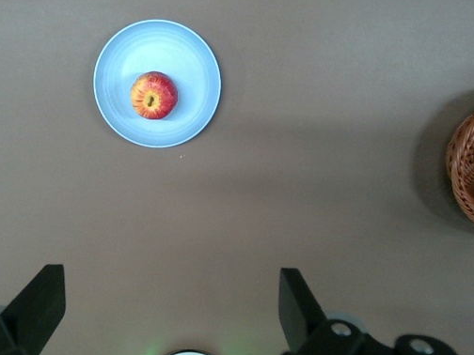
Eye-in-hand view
Operator: Which gripper-frame move puts the fingers right at the apple?
Robot: Left 5.0 cm, up 11.2 cm and forward 38.5 cm.
